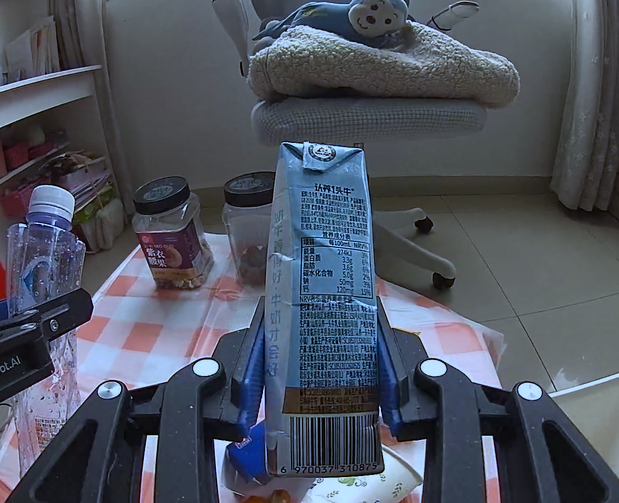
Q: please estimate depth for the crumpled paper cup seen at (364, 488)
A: 0.203 m
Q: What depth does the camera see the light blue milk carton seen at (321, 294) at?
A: 0.099 m
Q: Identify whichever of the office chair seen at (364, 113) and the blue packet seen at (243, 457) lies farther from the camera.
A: the office chair
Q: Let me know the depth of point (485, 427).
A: 0.065 m
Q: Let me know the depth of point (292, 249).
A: 0.104 m
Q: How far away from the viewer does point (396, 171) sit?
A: 1.315 m
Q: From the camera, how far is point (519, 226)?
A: 1.064 m
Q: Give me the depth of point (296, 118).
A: 0.492 m
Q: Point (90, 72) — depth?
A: 0.971 m
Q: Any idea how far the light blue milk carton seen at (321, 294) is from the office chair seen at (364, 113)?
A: 0.466 m
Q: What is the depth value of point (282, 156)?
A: 0.117 m
